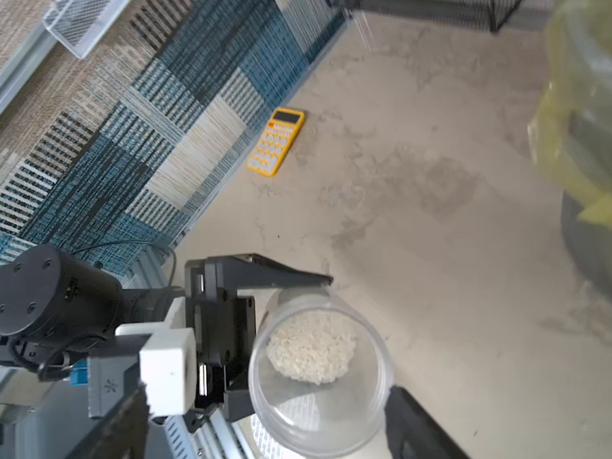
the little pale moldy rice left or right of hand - right
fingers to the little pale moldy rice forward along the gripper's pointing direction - 5.1 cm
